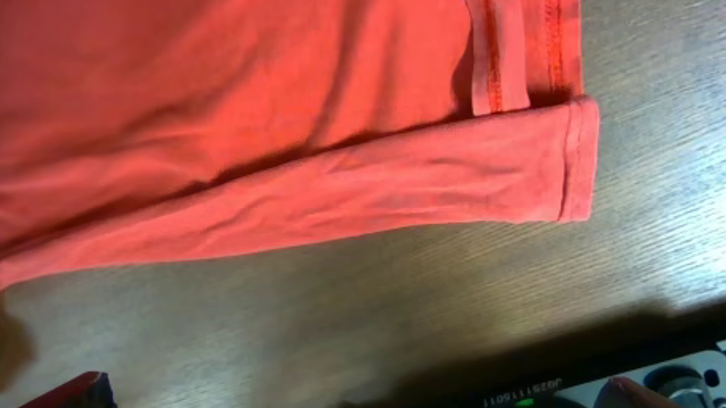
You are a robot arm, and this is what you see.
the camera and the point at (42, 264) less than 7.8 inches apart? Answer yes or no. No
Estimate depth: the point at (169, 388). 14 inches
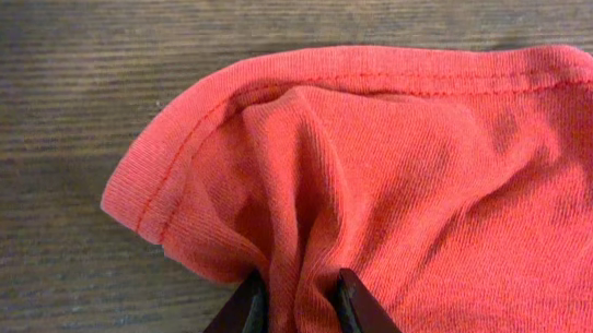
the camera and the point at (169, 68) less than 8 inches apart? Answer yes or no. Yes
Estimate depth: the point at (393, 119). 4 inches
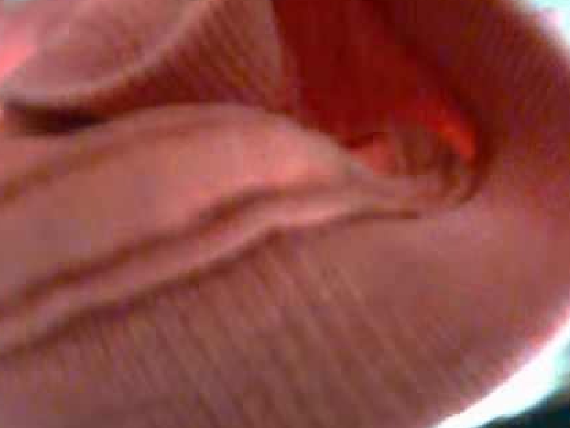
the camera and the point at (543, 419) less than 20 inches apart? Answer yes or no. Yes
Estimate depth: the point at (542, 411). 14 inches
